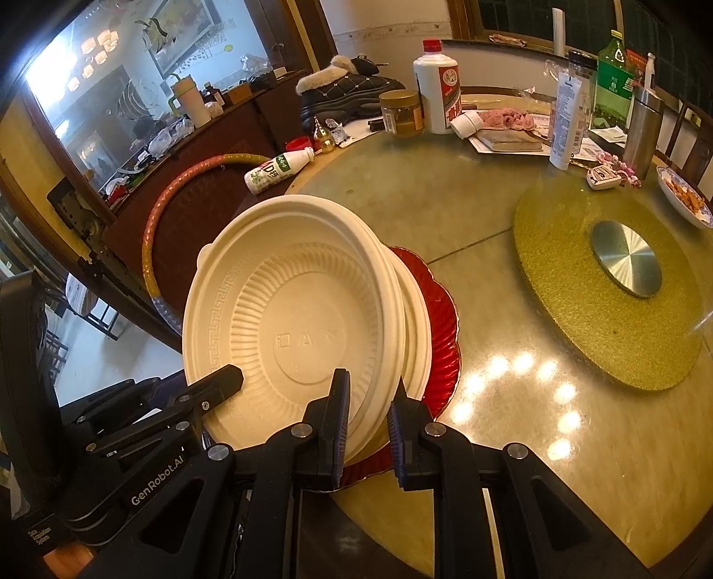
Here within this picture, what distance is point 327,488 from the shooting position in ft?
0.22

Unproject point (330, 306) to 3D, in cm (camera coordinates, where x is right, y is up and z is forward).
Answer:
(-2.1, 0.0, 17.3)

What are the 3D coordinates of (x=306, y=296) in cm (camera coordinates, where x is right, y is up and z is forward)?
(-3.8, 0.6, 18.0)

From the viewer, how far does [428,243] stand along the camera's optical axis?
12.32 inches

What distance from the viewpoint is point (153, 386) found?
0.16m

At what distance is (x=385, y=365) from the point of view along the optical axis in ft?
0.34

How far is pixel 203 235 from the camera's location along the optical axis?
3.256ft

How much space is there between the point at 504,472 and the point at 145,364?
180.7cm

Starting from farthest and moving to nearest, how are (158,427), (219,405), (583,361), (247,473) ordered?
(583,361) → (219,405) → (158,427) → (247,473)

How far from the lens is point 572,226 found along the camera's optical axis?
0.26m

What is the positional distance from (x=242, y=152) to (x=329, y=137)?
0.83 m

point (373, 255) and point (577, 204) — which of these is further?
point (577, 204)

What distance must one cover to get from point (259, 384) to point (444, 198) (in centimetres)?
31.9

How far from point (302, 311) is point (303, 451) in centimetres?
11.7

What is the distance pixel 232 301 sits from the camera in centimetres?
18.1

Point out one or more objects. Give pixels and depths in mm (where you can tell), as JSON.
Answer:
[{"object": "white flask", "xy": [439, 94], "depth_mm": 350}, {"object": "metal hub", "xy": [627, 259]}, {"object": "cream ribbed disposable bowl", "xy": [294, 321], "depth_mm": 181}]

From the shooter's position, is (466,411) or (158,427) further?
(466,411)

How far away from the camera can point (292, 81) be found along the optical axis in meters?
1.07
